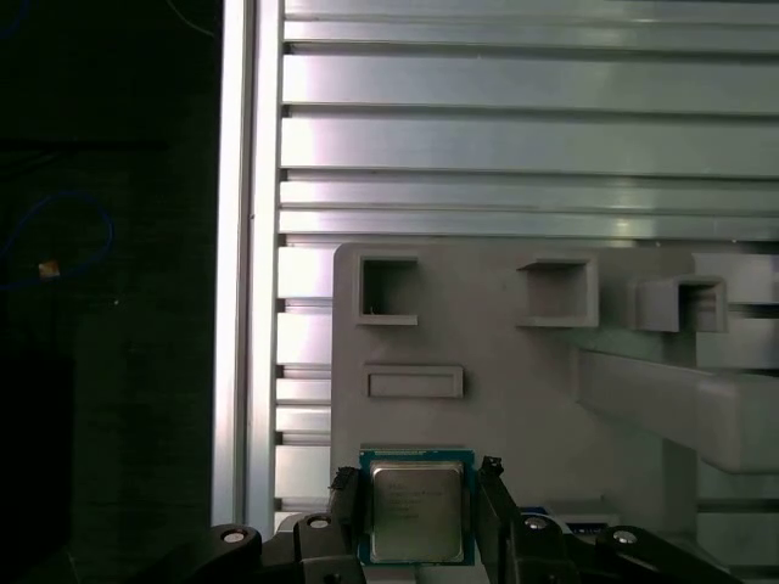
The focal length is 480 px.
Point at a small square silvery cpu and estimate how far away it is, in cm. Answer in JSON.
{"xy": [418, 493], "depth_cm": 14.2}
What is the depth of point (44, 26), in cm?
115.8
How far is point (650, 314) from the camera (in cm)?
26.8
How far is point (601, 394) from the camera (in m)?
0.25
